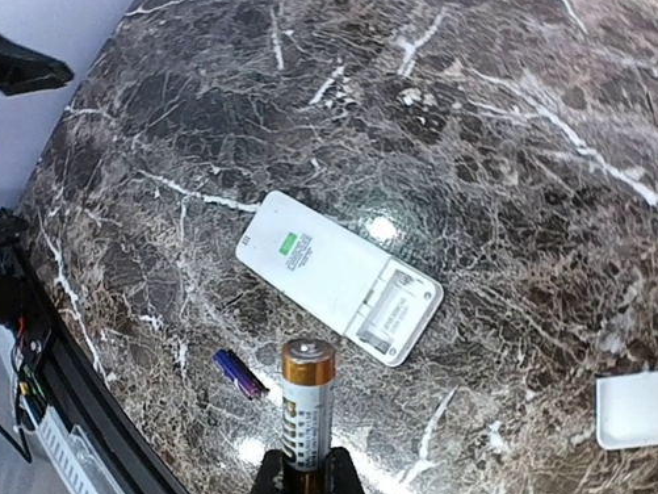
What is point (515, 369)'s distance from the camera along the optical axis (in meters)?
0.223

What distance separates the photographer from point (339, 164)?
30.7cm

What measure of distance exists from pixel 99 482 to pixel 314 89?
389 millimetres

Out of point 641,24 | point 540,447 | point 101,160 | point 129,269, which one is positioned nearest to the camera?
point 540,447

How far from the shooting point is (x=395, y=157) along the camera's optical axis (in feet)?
0.947

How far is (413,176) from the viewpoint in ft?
0.916

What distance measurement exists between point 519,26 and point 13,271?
610 millimetres

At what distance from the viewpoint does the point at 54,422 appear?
37.9cm

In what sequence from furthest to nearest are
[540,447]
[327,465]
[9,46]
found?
[540,447]
[9,46]
[327,465]

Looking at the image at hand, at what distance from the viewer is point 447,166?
0.271 meters

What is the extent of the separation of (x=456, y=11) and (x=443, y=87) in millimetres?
70

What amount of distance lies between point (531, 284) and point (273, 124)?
22.5 centimetres

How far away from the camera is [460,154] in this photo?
268mm

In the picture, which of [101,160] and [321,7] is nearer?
[321,7]

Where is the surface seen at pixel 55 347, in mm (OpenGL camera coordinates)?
(-288, -108, -409)

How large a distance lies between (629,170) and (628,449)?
6.00 inches

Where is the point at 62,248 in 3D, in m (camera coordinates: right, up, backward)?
(-0.301, -0.003, -0.448)

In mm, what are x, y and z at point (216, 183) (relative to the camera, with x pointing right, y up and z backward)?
(-92, 52, -356)

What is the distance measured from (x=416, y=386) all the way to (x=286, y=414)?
176mm

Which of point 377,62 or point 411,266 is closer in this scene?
point 411,266

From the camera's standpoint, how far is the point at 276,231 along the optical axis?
0.964ft

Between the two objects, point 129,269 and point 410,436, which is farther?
point 129,269

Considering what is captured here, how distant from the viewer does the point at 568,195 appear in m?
0.232
